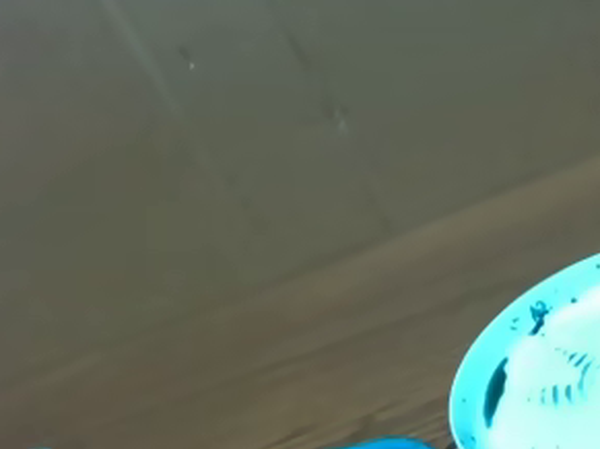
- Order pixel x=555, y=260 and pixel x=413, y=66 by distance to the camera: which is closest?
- Pixel x=555, y=260
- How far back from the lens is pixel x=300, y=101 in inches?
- ~24.3 in
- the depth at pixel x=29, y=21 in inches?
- ~25.5 in
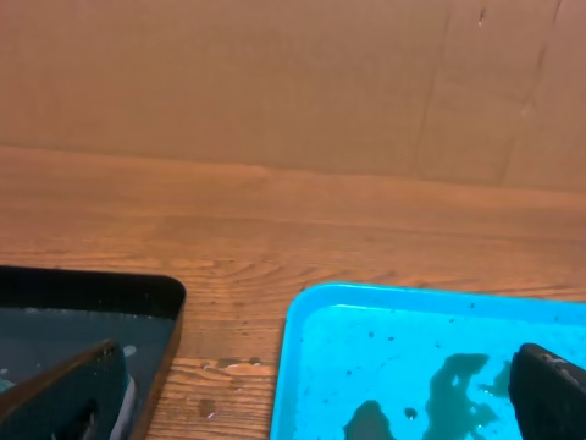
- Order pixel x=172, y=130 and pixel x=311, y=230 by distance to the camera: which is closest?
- Pixel x=311, y=230
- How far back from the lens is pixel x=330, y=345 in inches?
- ~12.2 in
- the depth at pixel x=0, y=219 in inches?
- ~17.7 in
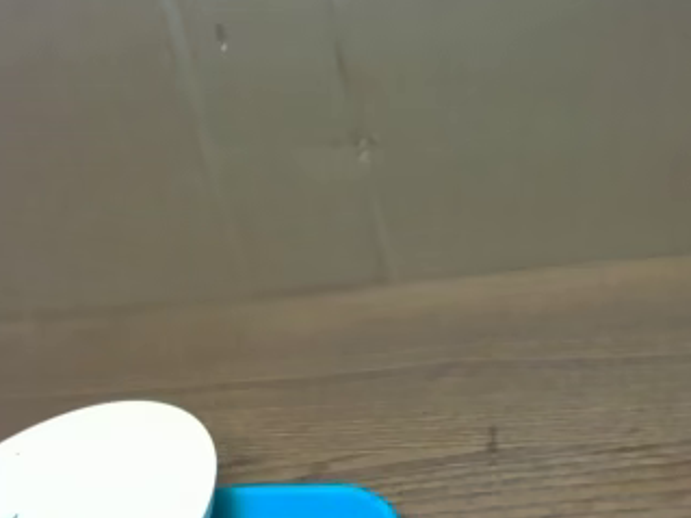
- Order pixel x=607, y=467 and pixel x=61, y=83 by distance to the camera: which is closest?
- Pixel x=607, y=467
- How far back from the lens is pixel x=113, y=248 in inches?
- ~28.2 in
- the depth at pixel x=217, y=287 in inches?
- ~27.7 in
